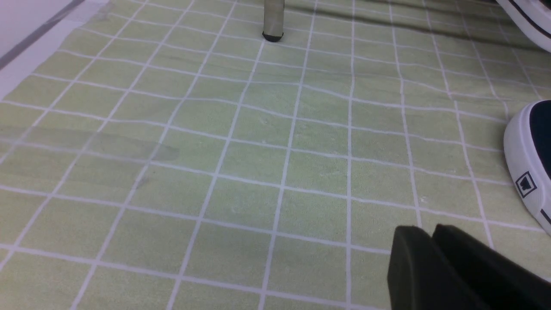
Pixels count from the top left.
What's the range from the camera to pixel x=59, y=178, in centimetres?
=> Somewhere near 27.6 cm.
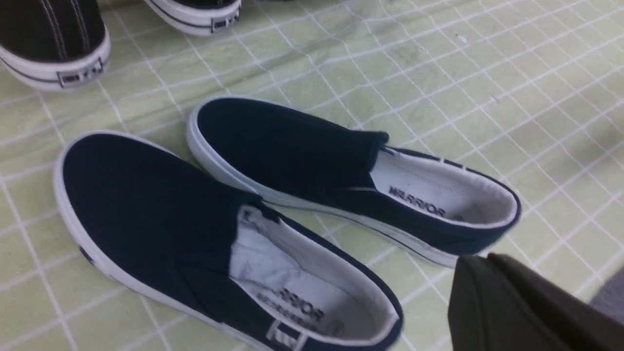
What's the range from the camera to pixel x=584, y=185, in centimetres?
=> Somewhere near 48.5 cm.
